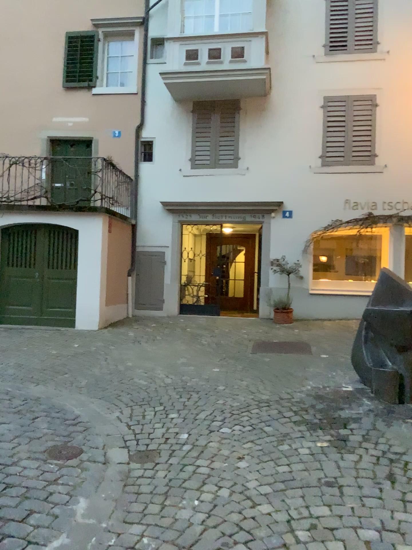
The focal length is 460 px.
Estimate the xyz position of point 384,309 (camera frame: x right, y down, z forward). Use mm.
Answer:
(1634, 368, 4164)

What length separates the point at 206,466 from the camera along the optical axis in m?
3.02

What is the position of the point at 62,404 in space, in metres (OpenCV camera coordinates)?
(-1.35, 1.28, 4.32)

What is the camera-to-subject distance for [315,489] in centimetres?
263

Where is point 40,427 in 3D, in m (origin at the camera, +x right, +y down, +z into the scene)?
(-1.34, 1.29, 3.71)

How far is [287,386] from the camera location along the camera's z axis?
4625 millimetres

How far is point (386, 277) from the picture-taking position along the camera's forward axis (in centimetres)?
468

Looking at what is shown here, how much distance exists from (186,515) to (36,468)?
1.12m

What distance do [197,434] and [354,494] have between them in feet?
4.44

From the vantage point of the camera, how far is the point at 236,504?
2.52 metres

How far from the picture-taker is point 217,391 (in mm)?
4656

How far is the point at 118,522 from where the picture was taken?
7.90 feet

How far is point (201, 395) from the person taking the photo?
4.55m

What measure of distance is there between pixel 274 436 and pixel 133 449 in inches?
41.7

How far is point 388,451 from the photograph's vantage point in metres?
3.10
